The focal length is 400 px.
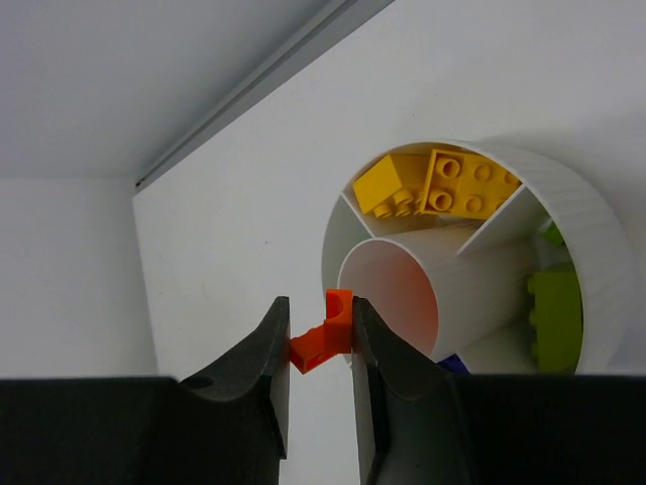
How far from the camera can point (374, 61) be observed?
1.037ft

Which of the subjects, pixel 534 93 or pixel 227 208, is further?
pixel 227 208

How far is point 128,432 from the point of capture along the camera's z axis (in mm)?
32

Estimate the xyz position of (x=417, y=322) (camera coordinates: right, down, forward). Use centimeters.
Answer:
(4.7, 4.1, 21.6)

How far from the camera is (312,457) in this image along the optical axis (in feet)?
1.48

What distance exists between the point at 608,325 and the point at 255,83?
1.447 ft

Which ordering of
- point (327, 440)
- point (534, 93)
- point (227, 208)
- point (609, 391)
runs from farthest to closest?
point (227, 208), point (327, 440), point (534, 93), point (609, 391)

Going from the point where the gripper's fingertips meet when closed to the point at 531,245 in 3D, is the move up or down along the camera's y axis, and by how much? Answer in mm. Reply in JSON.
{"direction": "up", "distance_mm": 23}

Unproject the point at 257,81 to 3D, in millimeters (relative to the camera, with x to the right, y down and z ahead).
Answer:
(-87, -198, 472)

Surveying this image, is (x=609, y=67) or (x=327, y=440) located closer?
(x=609, y=67)

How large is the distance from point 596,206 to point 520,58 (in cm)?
11.0

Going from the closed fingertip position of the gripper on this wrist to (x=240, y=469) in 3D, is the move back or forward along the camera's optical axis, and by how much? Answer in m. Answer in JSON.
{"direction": "back", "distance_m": 0.086}

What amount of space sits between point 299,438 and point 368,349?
429 mm

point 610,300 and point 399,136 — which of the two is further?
point 399,136

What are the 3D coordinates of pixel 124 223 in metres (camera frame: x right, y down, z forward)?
(-0.508, -0.058, 0.974)

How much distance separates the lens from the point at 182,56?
0.45m

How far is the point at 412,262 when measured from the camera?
225 mm

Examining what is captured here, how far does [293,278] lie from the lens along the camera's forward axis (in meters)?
0.44

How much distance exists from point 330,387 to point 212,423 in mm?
383

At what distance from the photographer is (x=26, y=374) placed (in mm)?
836

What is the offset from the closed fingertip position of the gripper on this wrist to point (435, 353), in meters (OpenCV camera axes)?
(0.046, 0.022, 0.013)

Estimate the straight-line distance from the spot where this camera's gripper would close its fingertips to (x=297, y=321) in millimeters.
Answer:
302

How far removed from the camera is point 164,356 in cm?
86.6

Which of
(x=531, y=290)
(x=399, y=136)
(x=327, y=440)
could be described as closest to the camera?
(x=531, y=290)

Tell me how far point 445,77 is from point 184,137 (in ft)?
1.76

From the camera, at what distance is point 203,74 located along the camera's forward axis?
49.6 cm

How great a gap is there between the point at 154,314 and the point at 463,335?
84.3 cm
